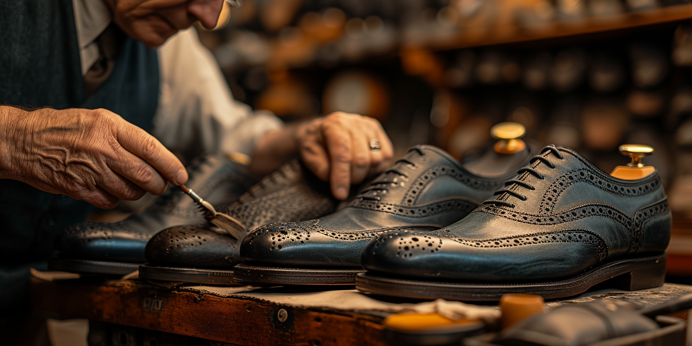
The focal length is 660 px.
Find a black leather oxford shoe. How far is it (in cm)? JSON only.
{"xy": [534, 237], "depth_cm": 58.5}
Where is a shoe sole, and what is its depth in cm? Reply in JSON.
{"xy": [494, 291], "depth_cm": 55.6}
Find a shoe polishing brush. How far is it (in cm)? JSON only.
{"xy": [217, 216], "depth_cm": 71.3}
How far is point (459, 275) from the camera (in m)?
0.548
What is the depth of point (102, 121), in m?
0.665
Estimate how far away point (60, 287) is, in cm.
79.1
